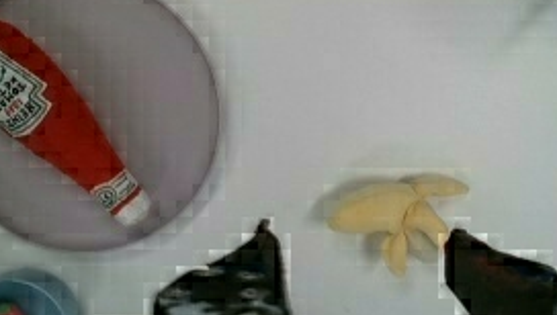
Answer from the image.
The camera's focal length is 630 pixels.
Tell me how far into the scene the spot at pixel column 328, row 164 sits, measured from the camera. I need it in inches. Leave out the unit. 22.1
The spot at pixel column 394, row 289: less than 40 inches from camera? yes
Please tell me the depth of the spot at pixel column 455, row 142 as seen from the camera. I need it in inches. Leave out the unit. 22.3
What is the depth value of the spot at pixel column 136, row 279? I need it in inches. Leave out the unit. 21.8
